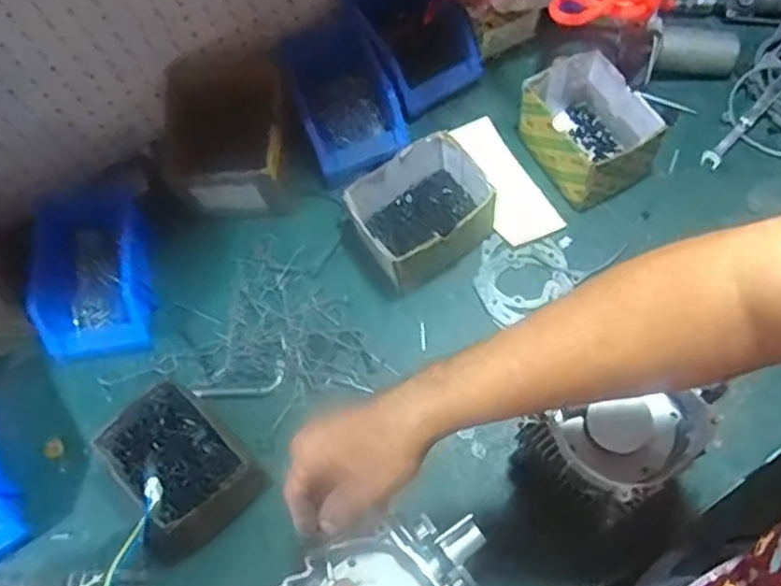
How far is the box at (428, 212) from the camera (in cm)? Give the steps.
Opposite edges: (363, 248), (481, 170)
Real size ≈ 16.5 cm
Size in pixels = √((481 - 363)² + (248 - 170)²) = 141 px
Focal length ≈ 680 px
Distance = focal length · real size / size in pixels = 680 · 16.5 / 141 = 79.6 cm
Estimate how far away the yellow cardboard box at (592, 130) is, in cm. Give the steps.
Opposite edges: (542, 70), (630, 187)
Real size ≈ 17.6 cm
Size in pixels = √((630 - 542)² + (187 - 70)²) = 146 px
Distance = focal length · real size / size in pixels = 680 · 17.6 / 146 = 82.0 cm
